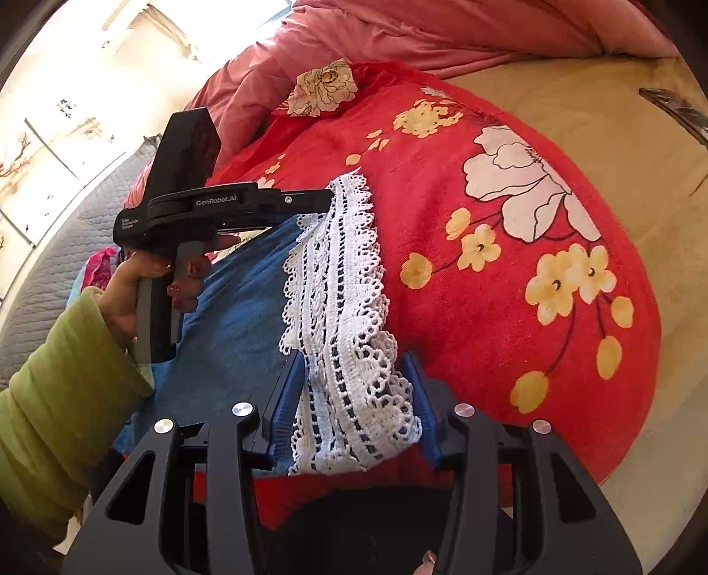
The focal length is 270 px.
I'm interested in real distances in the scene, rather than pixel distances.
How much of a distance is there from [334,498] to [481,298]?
123 mm

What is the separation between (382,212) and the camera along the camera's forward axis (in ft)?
0.56

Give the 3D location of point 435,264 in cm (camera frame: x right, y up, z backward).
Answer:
(4.0, 1.3, -12.5)

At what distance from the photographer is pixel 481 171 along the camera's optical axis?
0.455 ft

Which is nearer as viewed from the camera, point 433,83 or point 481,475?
point 481,475

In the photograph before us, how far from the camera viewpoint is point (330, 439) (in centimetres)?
9.8

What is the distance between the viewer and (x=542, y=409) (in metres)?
0.08

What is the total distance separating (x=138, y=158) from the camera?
137.8 centimetres

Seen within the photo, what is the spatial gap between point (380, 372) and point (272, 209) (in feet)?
0.47

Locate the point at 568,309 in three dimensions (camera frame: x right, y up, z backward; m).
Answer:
(0.086, -0.007, -0.082)

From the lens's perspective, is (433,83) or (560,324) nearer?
(560,324)

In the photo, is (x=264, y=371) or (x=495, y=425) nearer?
(x=495, y=425)

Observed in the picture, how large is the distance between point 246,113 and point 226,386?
57.9 cm

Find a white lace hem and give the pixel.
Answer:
(341, 310)

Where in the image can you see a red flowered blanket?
(509, 274)

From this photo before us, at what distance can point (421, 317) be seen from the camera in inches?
4.57

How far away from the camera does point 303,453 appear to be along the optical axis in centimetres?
10.2

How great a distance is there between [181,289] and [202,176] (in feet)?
0.33

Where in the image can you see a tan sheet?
(598, 128)

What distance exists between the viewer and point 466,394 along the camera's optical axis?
9.3cm
